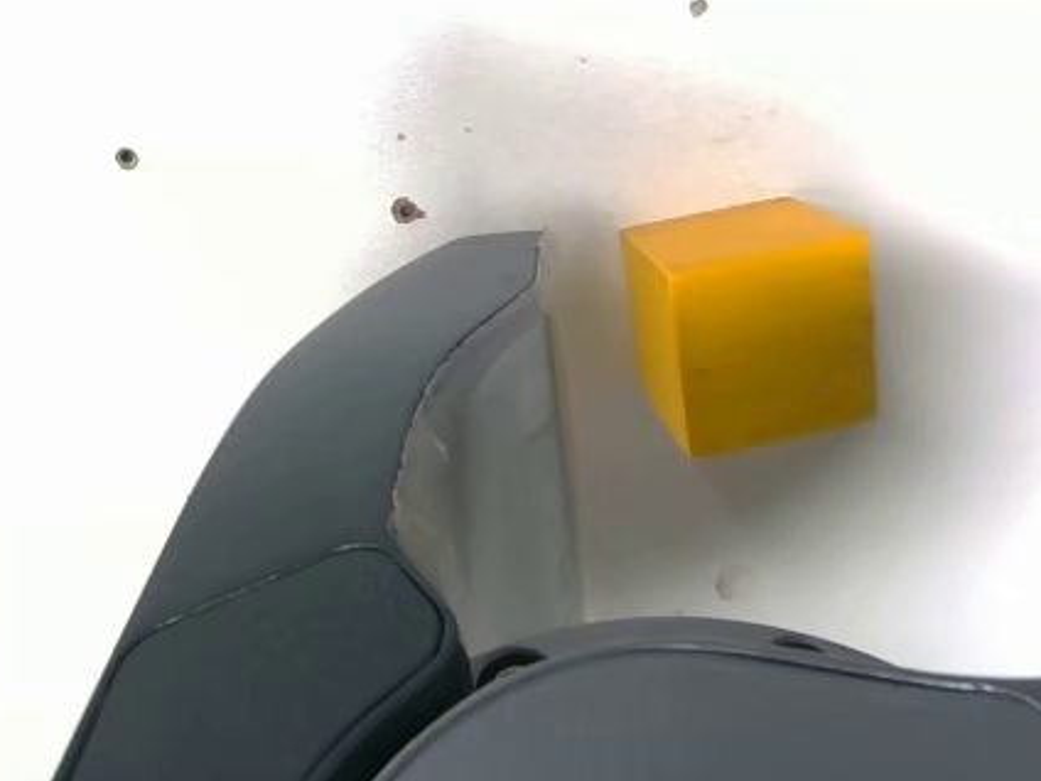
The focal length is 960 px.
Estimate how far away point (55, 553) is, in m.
0.22
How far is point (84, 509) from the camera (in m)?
0.22
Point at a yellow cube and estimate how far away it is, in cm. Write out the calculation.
Position in the image: (752, 322)
Endpoints: (638, 349), (874, 302)
Apparent size = √((874 − 638)² + (349 − 302)²) = 241 px
Actual size ≈ 5.0 cm
Depth = focal length × actual size / apparent size = 960 × 5.0 / 241 = 19.9 cm
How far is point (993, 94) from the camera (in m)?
0.22
